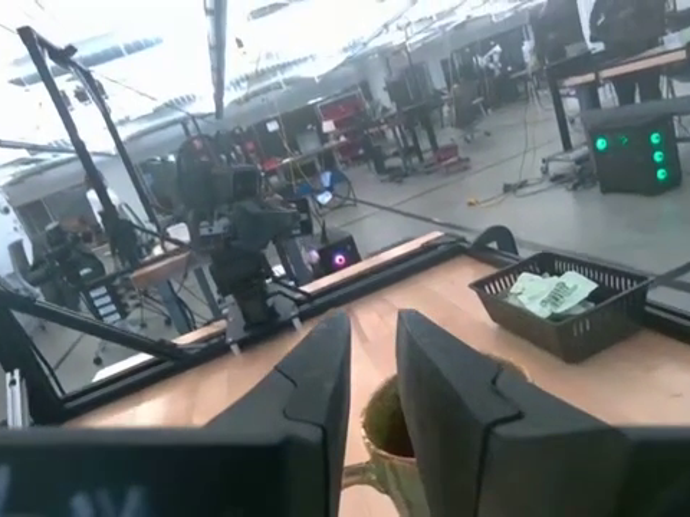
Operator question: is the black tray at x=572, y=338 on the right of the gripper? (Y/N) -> Y
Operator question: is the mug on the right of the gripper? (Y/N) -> Y
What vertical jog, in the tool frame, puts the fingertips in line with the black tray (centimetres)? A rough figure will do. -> 16 cm down
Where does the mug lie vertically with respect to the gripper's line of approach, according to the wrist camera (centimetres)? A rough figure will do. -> 14 cm down
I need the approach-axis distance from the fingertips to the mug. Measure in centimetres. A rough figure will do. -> 9 cm
